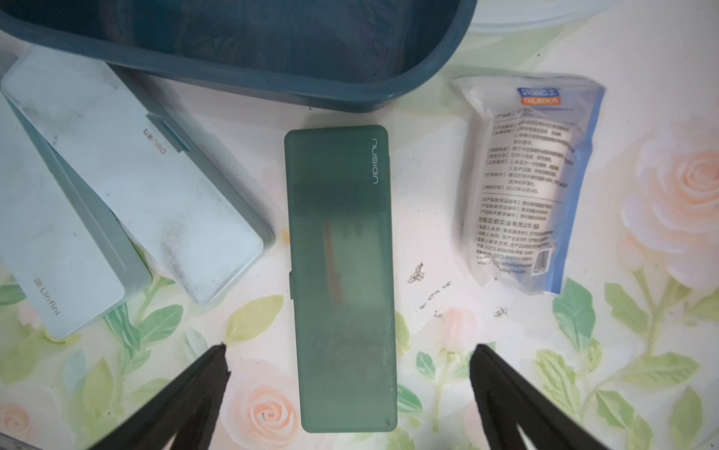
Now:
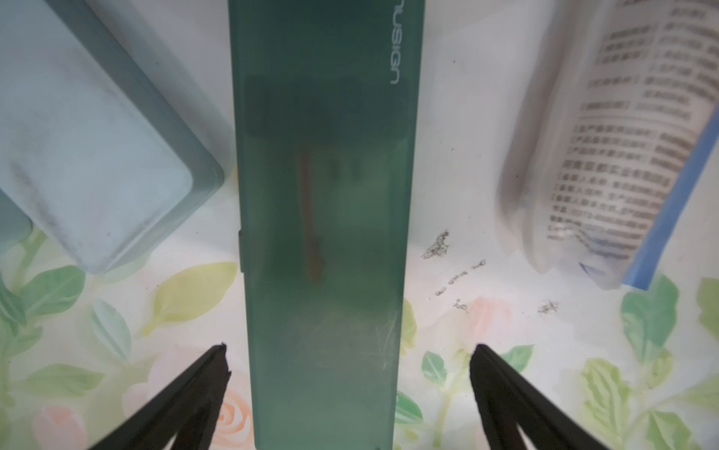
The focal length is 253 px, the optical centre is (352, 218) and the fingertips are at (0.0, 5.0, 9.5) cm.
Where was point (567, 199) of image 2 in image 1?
[482, 240]
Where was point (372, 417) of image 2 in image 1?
[380, 397]
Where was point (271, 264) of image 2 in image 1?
[309, 292]
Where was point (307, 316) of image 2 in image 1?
[333, 325]
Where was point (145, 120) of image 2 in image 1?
[237, 212]
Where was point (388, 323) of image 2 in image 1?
[386, 326]
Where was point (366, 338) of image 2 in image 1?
[372, 338]
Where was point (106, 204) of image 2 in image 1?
[213, 262]
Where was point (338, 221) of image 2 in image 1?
[350, 262]
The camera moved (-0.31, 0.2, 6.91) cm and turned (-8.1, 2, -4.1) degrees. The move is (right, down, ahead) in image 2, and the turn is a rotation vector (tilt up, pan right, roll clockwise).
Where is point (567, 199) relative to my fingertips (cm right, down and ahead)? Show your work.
In image 1: (482, 240)
Lens distortion: small
Without the rotation = (482, 240) rotated by (8.1, -2, 4.1) degrees = (470, 213)
Parallax in x = 470 - 567 = -97 px
Pixels from centre = 470 - 352 = 118 px
Depth = (focal length · move right - pixels from centre · move ahead) / parallax = (253 · (-0.31) - 118 · 6.91) / (-97) = (-78.43 - 815.38) / (-97) = -893.81 / (-97) = 9.2 cm
Right of the camera = (x - centre x) · depth / focal length = (567 - 352) · 9.2 / 253 = 7.8 cm
Down from the camera = (y - centre y) · depth / focal length = (199 - 218) · 9.2 / 253 = -0.7 cm
Offset = (right, down, depth) - fingertips = (7.8, -0.7, 9.2) - (0.0, 5.0, 9.5) = (7.8, -5.7, -0.3) cm
Would closing now pinch that exact spot? no
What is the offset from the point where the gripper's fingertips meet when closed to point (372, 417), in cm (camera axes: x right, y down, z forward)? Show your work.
In image 1: (380, 397)
Lens distortion: small
Without the rotation = (380, 397) rotated by (8.1, -2, 4.1) degrees = (359, 349)
Parallax in y = 349 - 417 = -68 px
Pixels from centre = 349 - 218 = 131 px
Depth = (focal length · move down - pixels from centre · move ahead) / parallax = (253 · 0.2 - 131 · 6.91) / (-68) = (50.6 - 905.21) / (-68) = -854.61 / (-68) = 12.6 cm
Right of the camera ≈ 1.0 cm
Down from the camera ≈ 9.3 cm
Offset = (right, down, depth) - fingertips = (1.0, 9.3, 12.6) - (0.0, 5.0, 9.5) = (1.0, 4.3, 3.1) cm
Would closing now pinch that exact spot? no
